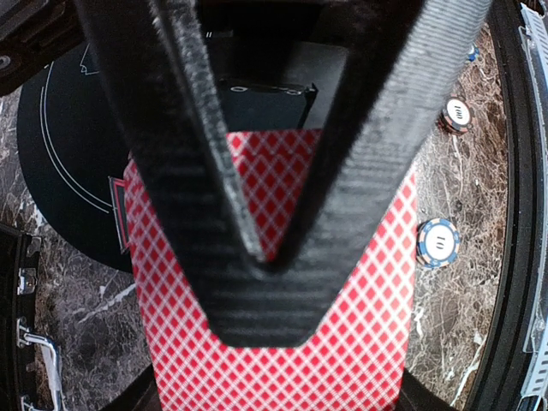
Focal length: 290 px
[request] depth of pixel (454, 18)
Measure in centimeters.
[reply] ~2.5 centimeters
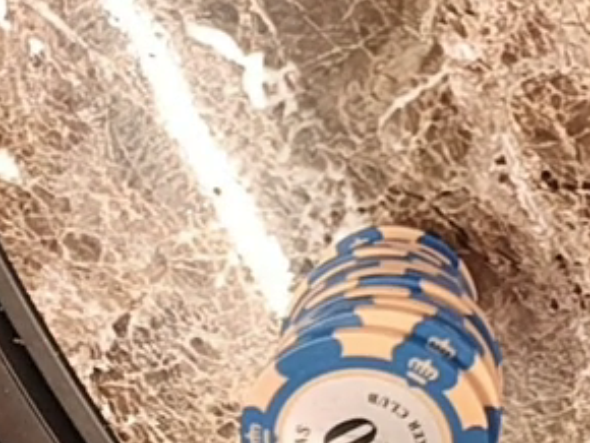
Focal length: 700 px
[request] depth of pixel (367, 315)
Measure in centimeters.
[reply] ~10.4 centimeters
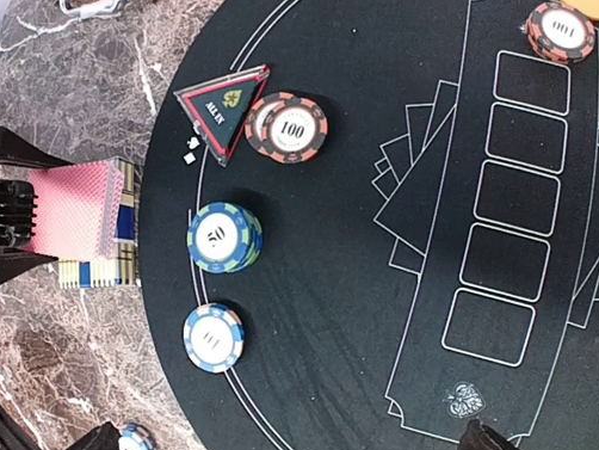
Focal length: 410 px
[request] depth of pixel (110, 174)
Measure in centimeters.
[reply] ~23.9 centimeters
